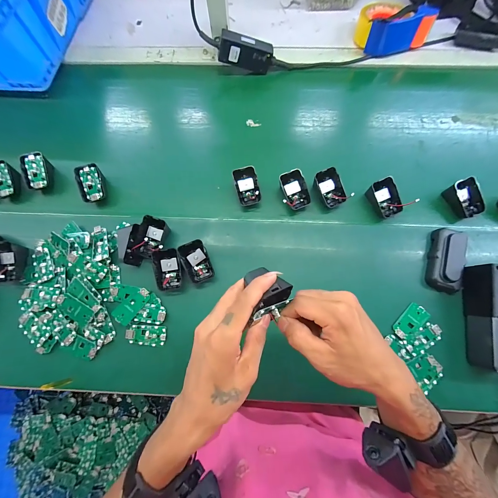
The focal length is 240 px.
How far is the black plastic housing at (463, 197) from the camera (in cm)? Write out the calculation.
Edge pixels: (456, 181), (472, 217)
Physical span ≈ 7.2 cm
Apparent span = √((472 − 456)² + (217 − 181)²) = 39 px
Distance = focal length × physical span ÷ apparent span = 240 × 7.2 ÷ 39 = 44.3 cm
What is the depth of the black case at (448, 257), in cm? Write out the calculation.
Edge pixels: (451, 229), (440, 292)
Physical span ≈ 11.0 cm
Apparent span = √((451 − 440)² + (292 − 229)²) = 64 px
Distance = focal length × physical span ÷ apparent span = 240 × 11.0 ÷ 64 = 41.2 cm
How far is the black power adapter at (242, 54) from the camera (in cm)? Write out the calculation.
Edge pixels: (218, 45), (272, 62)
Physical span ≈ 12.3 cm
Apparent span = √((272 − 218)² + (62 − 45)²) = 57 px
Distance = focal length × physical span ÷ apparent span = 240 × 12.3 ÷ 57 = 51.8 cm
